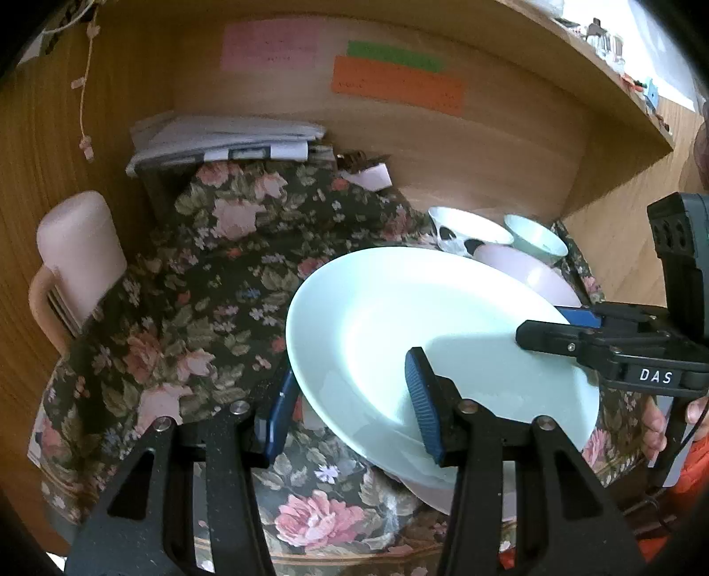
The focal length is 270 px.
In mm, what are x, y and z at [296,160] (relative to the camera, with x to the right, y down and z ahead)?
(-61, -131, 258)

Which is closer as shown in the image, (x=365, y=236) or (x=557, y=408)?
(x=557, y=408)

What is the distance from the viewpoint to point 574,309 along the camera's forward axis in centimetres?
15.3

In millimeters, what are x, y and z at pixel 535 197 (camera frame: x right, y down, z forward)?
(373, -181, 449)

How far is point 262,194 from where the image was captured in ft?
0.91

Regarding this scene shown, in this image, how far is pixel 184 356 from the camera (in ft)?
0.64

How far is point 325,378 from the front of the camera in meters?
0.11

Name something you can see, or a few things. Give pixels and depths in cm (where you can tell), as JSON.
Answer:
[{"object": "pale green plate", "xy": [399, 319], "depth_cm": 15.6}, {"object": "pink mug", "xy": [75, 262]}, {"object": "white patterned bowl", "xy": [465, 233]}, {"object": "small green bowl", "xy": [536, 237], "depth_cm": 46.5}]

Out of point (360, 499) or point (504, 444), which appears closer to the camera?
point (504, 444)

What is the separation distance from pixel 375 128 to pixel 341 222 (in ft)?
0.56

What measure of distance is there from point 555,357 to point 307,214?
11.29 inches

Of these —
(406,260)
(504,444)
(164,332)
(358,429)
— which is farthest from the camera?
(164,332)

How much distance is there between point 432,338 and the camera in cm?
14.7

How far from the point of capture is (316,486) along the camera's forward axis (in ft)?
0.46

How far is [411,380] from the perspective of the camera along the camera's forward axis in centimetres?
10.9

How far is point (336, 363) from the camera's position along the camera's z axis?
0.12 m

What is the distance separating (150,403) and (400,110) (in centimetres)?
47.2

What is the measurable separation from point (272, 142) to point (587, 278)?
54.5 centimetres
